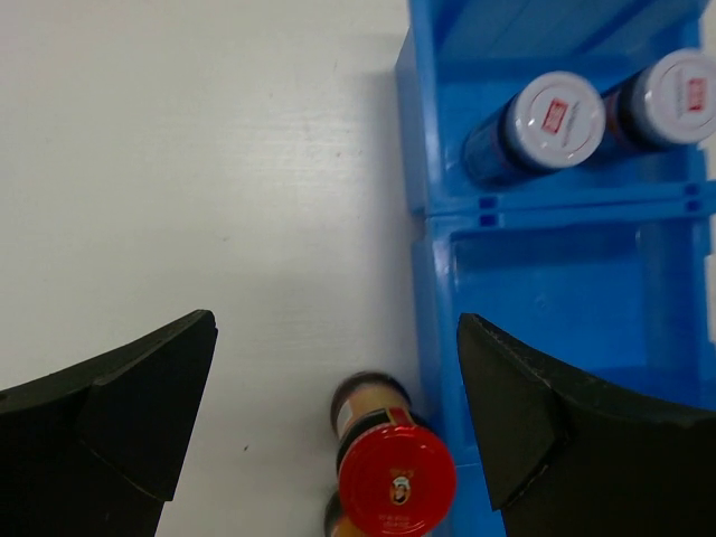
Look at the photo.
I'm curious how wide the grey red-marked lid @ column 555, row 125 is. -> Around 0.060 metres across.
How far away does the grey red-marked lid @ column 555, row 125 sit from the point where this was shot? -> Roughly 0.279 metres from the viewpoint.
